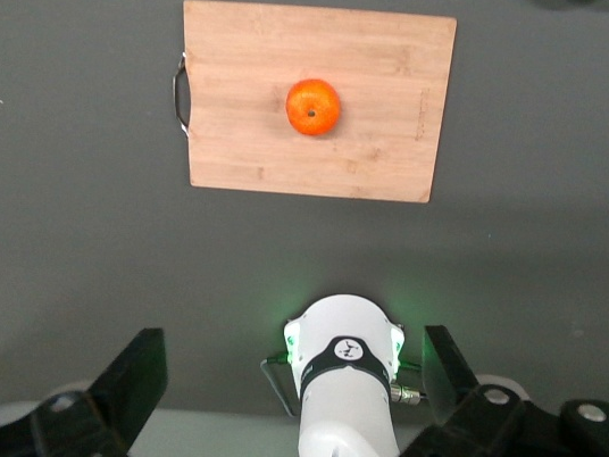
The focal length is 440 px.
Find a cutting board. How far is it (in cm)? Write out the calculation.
Pixel: (242, 138)
Edges: (189, 92), (443, 110)
Size in pixels = √((443 − 189)² + (110 − 92)²) = 255 px
True size ≈ 32.6 cm
Distance from the camera = focal length × true size / size in pixels = 440 × 32.6 / 255 = 56.3 cm
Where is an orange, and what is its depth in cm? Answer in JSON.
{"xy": [314, 108], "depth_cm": 51.1}
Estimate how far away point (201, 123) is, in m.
0.577
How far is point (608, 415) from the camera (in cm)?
9.5
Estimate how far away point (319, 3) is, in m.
0.535
